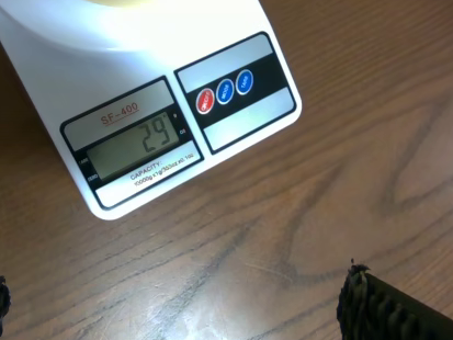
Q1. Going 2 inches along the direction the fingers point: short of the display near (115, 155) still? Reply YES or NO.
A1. YES.

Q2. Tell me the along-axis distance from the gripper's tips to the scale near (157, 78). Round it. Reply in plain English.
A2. Estimated 5 inches.

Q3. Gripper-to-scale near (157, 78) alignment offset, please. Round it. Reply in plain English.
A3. The move is 0 inches to the left and 1 inch up.

